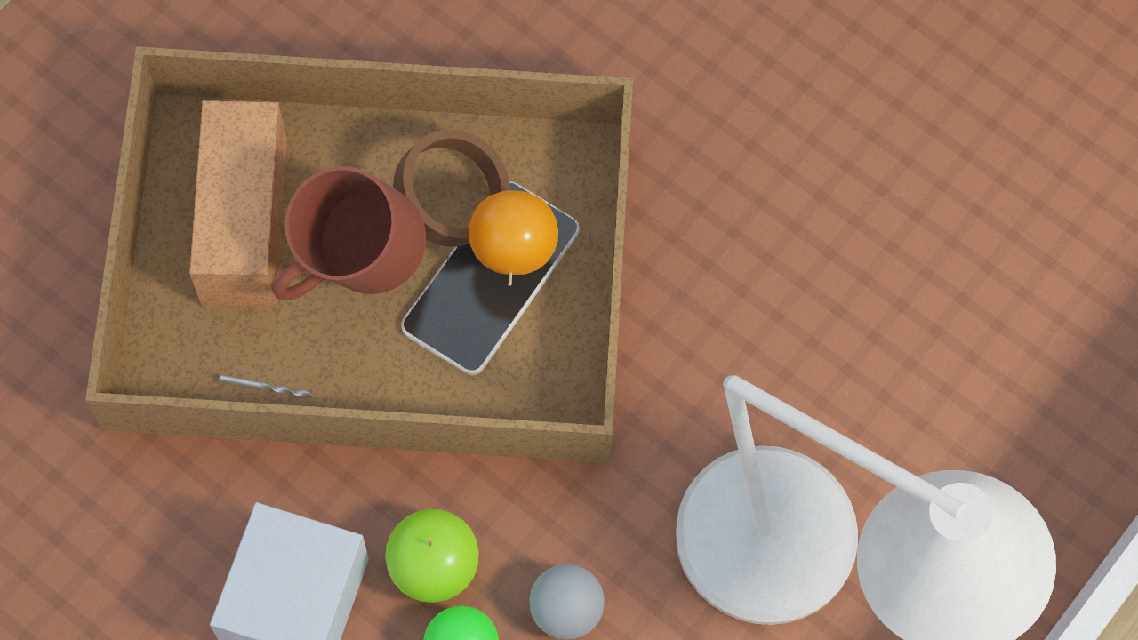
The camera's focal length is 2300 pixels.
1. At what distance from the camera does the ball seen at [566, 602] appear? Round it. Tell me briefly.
1.7 metres or so.
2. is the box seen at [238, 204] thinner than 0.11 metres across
yes
